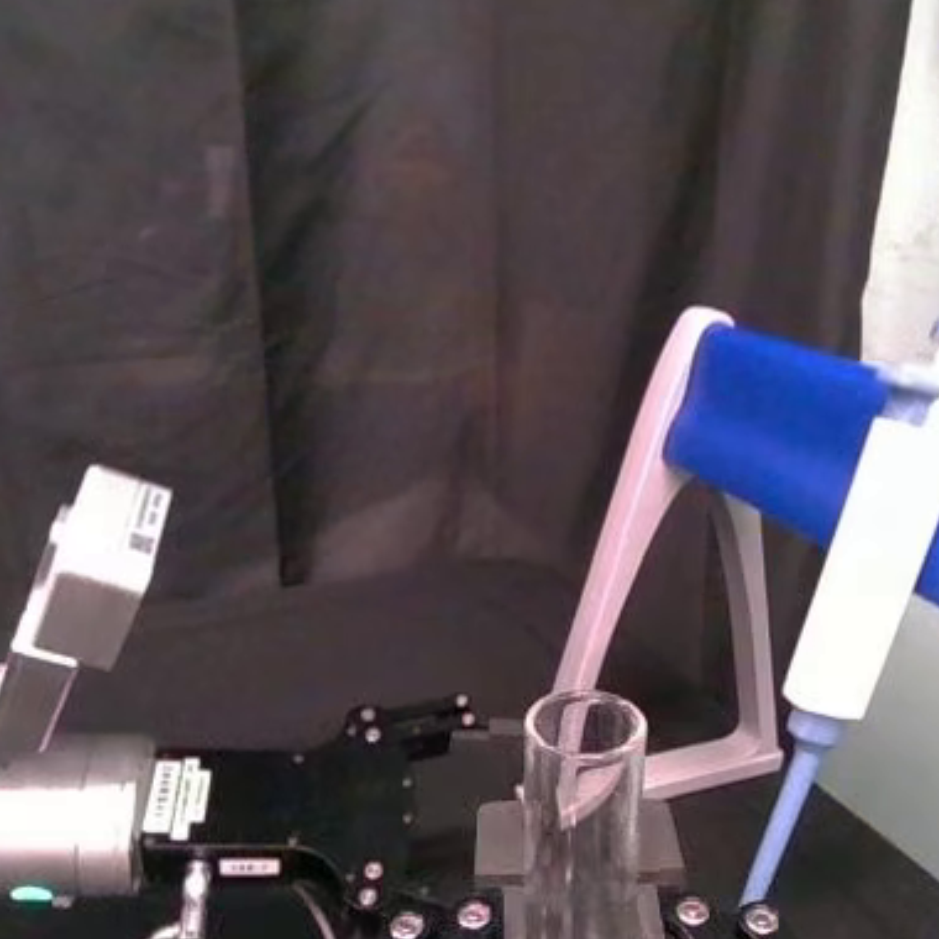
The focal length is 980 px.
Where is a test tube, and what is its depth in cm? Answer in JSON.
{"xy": [581, 735], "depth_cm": 14.4}
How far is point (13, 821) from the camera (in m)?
0.327
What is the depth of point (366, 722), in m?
0.394
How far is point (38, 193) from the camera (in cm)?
62.9
